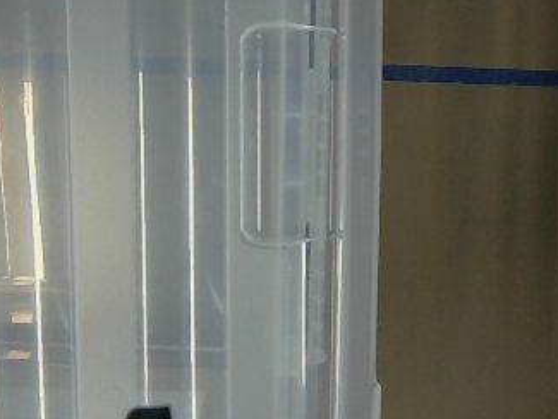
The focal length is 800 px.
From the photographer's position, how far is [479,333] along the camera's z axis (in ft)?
1.66

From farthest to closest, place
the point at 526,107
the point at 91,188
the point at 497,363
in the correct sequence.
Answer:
1. the point at 497,363
2. the point at 526,107
3. the point at 91,188

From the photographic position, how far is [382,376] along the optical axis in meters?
0.52

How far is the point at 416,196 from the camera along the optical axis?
49.0 cm

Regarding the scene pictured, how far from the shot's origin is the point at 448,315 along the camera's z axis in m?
0.51

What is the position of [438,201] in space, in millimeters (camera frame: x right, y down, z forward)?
(99, -4, 490)

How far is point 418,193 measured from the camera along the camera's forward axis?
490 mm

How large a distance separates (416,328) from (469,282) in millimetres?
45

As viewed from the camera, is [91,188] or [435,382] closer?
[91,188]

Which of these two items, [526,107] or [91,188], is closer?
[91,188]

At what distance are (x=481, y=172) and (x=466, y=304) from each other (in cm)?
8.5

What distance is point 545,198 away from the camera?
48.3 cm

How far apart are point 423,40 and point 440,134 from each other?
59mm

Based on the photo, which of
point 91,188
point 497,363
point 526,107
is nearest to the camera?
point 91,188

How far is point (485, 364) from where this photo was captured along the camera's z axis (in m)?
0.51

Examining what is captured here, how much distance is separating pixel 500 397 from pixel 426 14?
0.25 meters

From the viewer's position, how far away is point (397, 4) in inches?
18.39

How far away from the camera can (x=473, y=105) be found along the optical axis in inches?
18.69

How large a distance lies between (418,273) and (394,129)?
0.304 feet

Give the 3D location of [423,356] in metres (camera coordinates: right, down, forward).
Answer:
(0.092, 0.093, 0.513)

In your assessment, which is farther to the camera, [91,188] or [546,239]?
[546,239]

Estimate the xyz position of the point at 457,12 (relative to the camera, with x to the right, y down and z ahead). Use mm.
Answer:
(107, -117, 463)
